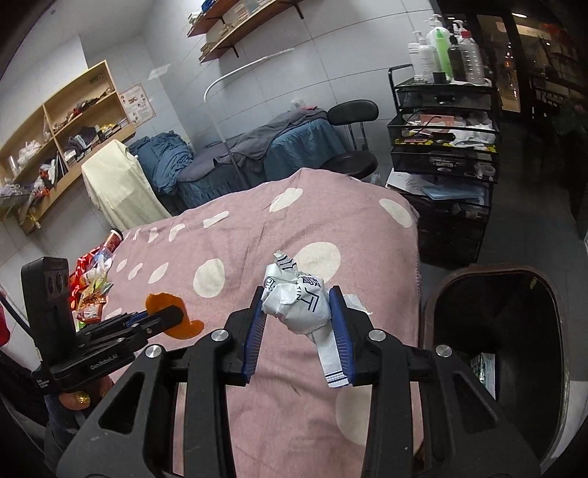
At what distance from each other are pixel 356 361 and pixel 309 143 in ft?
3.705

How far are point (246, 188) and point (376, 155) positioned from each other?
80.9cm

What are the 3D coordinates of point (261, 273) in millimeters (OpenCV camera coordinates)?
(-52, 49, 312)

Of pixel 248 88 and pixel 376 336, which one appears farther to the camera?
pixel 248 88

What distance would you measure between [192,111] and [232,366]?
9.523ft

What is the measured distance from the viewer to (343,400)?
13.3cm

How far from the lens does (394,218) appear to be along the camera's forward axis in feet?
1.068

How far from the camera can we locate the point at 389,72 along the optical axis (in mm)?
534

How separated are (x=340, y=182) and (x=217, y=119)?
85.36 inches

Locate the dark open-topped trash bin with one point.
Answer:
[493, 331]

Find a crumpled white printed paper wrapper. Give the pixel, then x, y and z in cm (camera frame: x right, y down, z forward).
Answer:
[294,303], at (-0.2, 3.3, 10.8)

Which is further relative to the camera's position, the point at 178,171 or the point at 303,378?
the point at 178,171

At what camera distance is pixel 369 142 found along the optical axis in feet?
4.113

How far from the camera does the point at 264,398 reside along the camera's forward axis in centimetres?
15.5

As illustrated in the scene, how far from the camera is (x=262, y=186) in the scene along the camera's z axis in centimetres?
50.8

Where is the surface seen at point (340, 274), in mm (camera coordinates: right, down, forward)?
(46, 40, 240)

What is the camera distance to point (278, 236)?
33.0cm

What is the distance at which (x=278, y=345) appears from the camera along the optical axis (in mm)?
192

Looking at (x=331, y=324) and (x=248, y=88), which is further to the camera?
(x=248, y=88)
